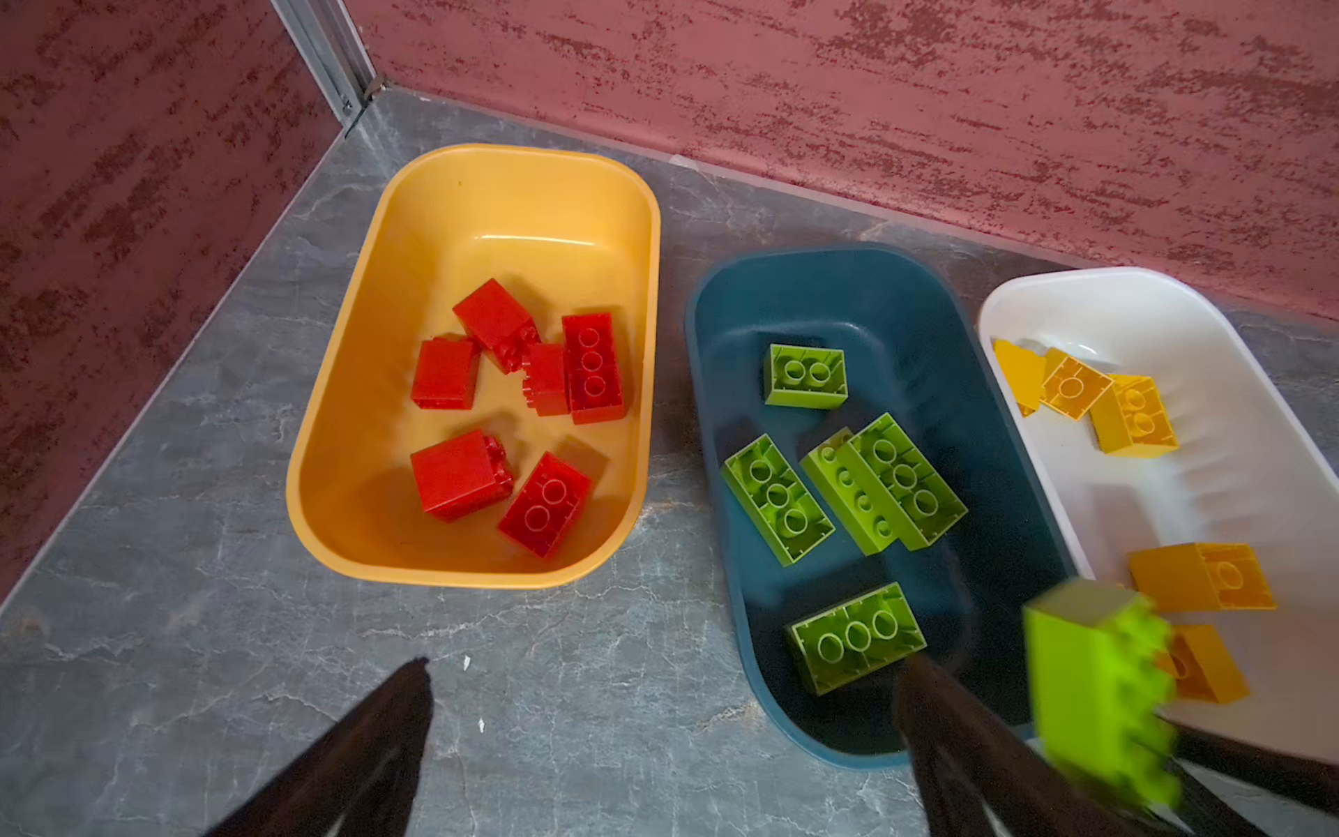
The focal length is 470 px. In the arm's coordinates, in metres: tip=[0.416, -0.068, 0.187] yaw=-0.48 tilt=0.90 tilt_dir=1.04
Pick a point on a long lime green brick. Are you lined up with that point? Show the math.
Long lime green brick: at (1095, 632)
Going straight down, the gripper lands at: (638, 662)
Gap right in the picture ≈ 0.129 m
Gap up in the picture ≈ 0.010 m
Picture right, in the arm's axes = (cos(yaw), sin(yaw)) = (cos(-0.48), sin(-0.48)) = (0.887, -0.462)
Picture up, in the arm's axes = (-sin(yaw), cos(yaw)) = (0.462, 0.887)
Move = gap right · picture right + gap up · picture up = 0.129 · (0.887, -0.462) + 0.010 · (0.462, 0.887) = (0.119, -0.051) m
Target = tip + move = (0.416, -0.068) + (0.119, -0.051) = (0.535, -0.119) m
Length of the move = √(0.119² + (-0.051)²) = 0.129 m
Lined up (within 0.02 m)? 0.129 ≥ 0.02, so no
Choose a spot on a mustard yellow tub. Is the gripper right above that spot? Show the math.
Mustard yellow tub: at (546, 222)
Going straight down, the gripper lands at: (638, 662)
Gap right in the picture ≈ -0.069 m
Gap up in the picture ≈ 0.265 m
Picture right, in the arm's axes = (cos(yaw), sin(yaw)) = (cos(-0.48), sin(-0.48)) = (0.887, -0.462)
Picture up, in the arm's axes = (-sin(yaw), cos(yaw)) = (0.462, 0.887)
Move = gap right · picture right + gap up · picture up = -0.069 · (0.887, -0.462) + 0.265 · (0.462, 0.887) = (0.061, 0.267) m
Target = tip + move = (0.416, -0.068) + (0.061, 0.267) = (0.477, 0.199) m
Length of the move = √(0.061² + 0.267²) = 0.274 m
Lined up (within 0.02 m)? 0.274 ≥ 0.02, so no
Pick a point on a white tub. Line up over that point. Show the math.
White tub: at (1188, 347)
Going straight down, the gripper lands at: (638, 662)
Gap right in the picture ≈ 0.343 m
Gap up in the picture ≈ 0.165 m
Picture right, in the arm's axes = (cos(yaw), sin(yaw)) = (cos(-0.48), sin(-0.48)) = (0.887, -0.462)
Picture up, in the arm's axes = (-sin(yaw), cos(yaw)) = (0.462, 0.887)
Move = gap right · picture right + gap up · picture up = 0.343 · (0.887, -0.462) + 0.165 · (0.462, 0.887) = (0.380, -0.012) m
Target = tip + move = (0.416, -0.068) + (0.380, -0.012) = (0.796, -0.080) m
Length of the move = √(0.380² + (-0.012)²) = 0.380 m
Lined up to begin with (within 0.02 m)? 0.380 ≥ 0.02, so no
